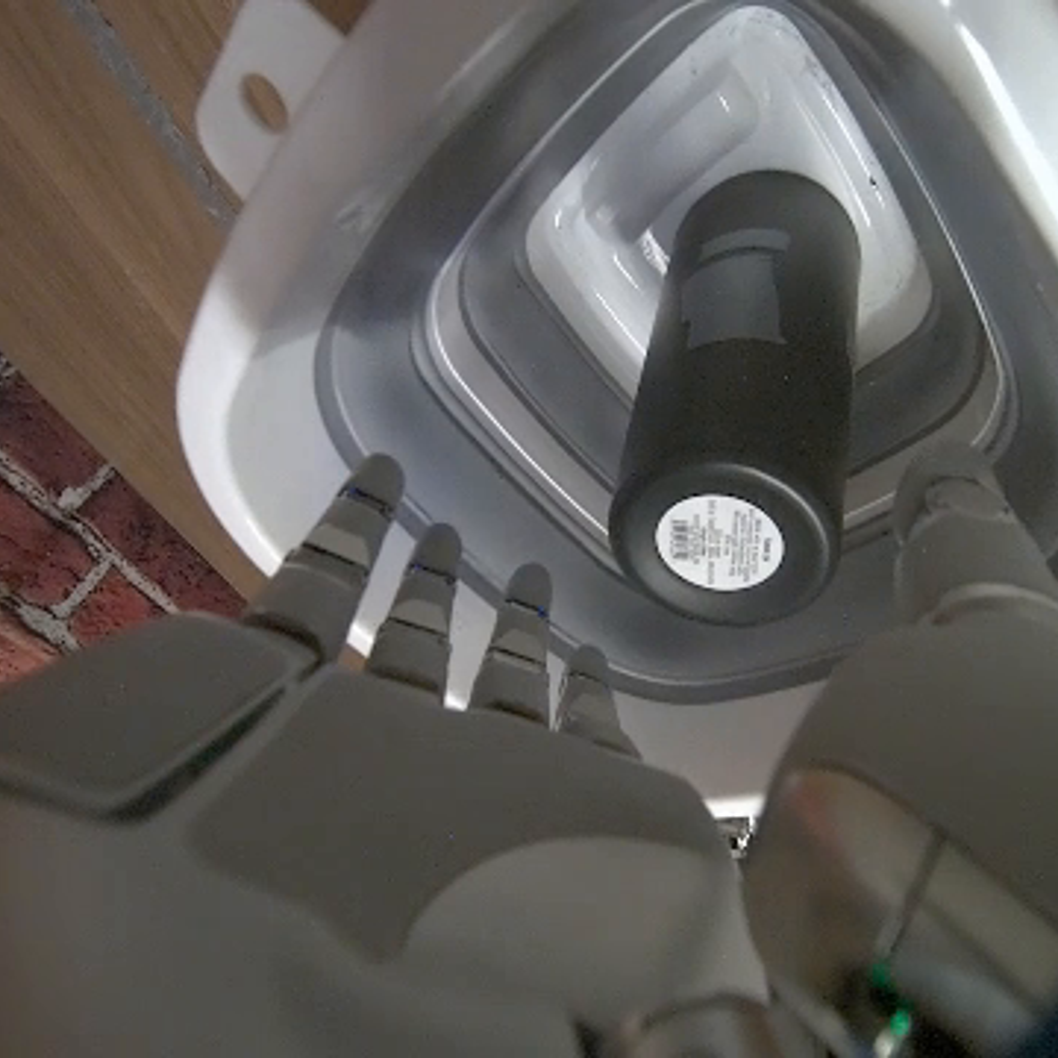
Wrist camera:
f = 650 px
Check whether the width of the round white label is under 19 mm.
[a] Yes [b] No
b

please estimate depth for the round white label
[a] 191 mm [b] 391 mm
a

